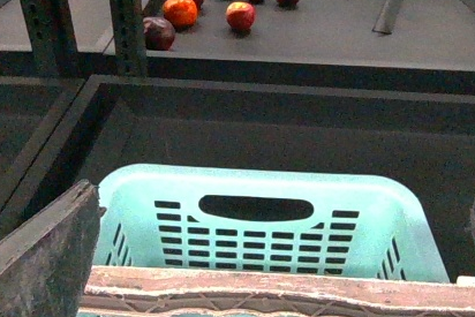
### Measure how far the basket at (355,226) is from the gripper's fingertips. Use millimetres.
386 mm

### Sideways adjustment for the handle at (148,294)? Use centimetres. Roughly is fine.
5 cm left

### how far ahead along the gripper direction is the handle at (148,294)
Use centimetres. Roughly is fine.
6 cm

